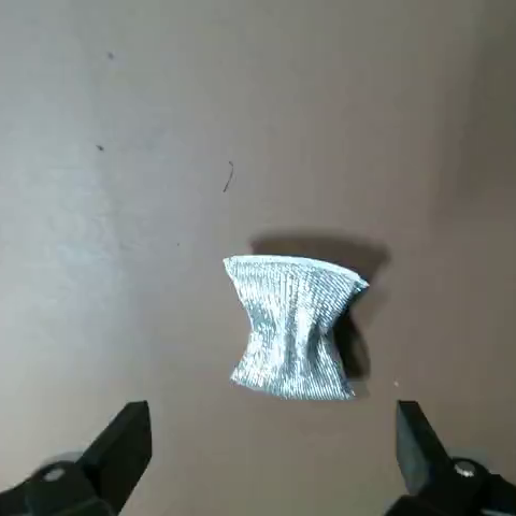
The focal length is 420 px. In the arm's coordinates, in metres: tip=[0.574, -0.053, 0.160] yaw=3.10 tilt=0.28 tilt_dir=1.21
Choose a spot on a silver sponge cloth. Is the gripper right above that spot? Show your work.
Silver sponge cloth: pixel (294, 298)
Going straight down, the gripper lands at: (305, 262)
Error right in the picture ~ -0.008 m
Error up in the picture ~ -0.028 m
Picture right, in the arm's axes = (cos(yaw), sin(yaw)) = (cos(3.10), sin(3.10)) = (-0.999, 0.042)
Picture up, in the arm's axes = (-sin(yaw), cos(yaw)) = (-0.042, -0.999)
Move = error right * picture right + error up * picture up = -0.008 * (-0.999, 0.042) + (-0.028) * (-0.042, -0.999) = (0.009, 0.028) m
New position = tip + move = (0.574, -0.053) + (0.009, 0.028) = (0.583, -0.025) m
Distance to move = sqrt(0.009**2 + 0.028**2) = 0.029 m
Lined up (within 0.02 m)? 0.029 >= 0.02, so no
